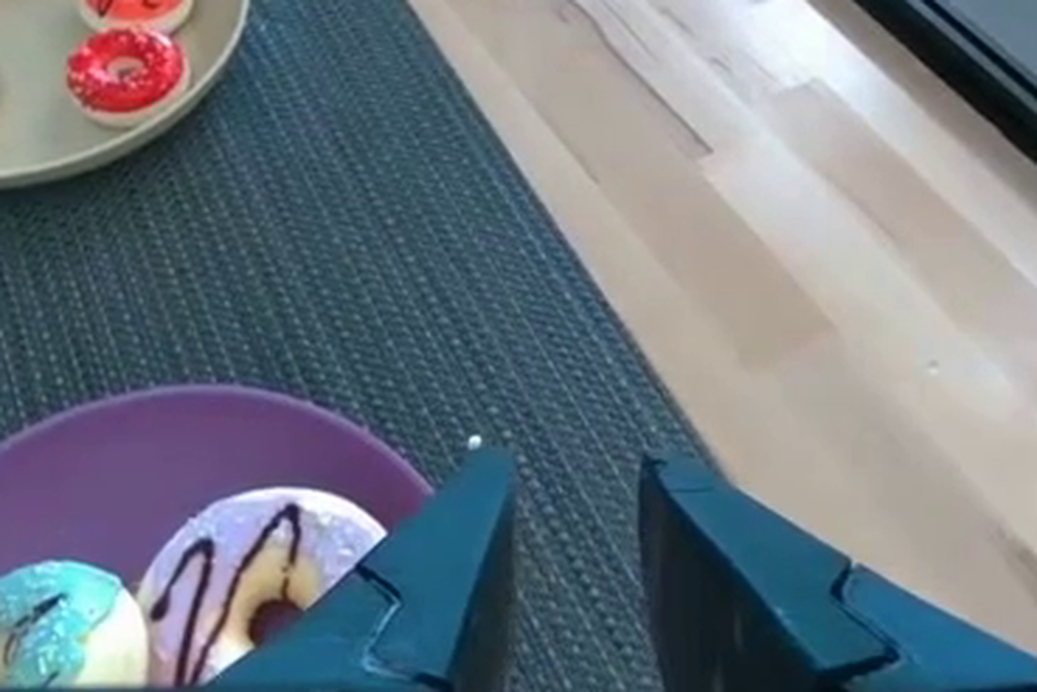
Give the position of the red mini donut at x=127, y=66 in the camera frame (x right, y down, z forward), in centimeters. [-16.1, -12.0, 38.6]
